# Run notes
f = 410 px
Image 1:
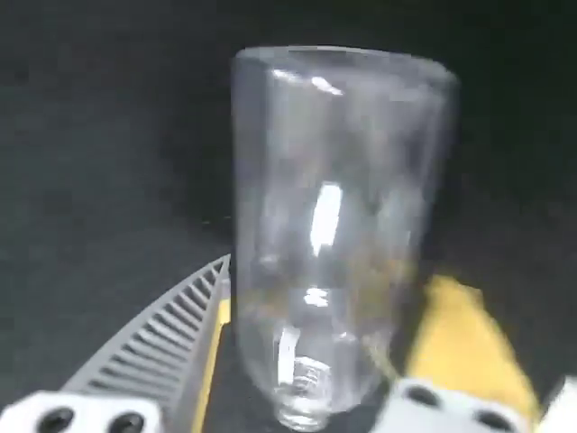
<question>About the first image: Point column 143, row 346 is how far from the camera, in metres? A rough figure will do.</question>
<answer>roughly 0.09 m</answer>
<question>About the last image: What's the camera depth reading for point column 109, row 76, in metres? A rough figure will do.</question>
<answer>roughly 0.11 m</answer>
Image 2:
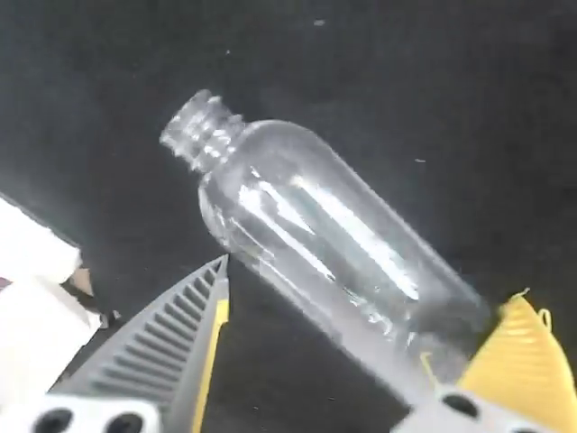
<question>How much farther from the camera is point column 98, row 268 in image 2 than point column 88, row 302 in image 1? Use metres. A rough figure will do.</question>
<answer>0.06 m</answer>
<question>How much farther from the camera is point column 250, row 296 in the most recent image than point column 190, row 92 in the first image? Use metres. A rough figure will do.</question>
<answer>0.07 m</answer>
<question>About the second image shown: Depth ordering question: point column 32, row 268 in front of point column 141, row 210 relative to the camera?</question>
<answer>no</answer>
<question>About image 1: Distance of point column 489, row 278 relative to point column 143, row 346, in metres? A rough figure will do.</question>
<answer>roughly 0.12 m</answer>
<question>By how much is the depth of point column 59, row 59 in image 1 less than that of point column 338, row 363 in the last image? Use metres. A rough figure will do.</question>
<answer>0.09 m</answer>
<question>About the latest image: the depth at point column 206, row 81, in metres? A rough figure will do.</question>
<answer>roughly 0.13 m</answer>
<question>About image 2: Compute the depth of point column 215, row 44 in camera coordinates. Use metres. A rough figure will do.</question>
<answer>roughly 0.12 m</answer>
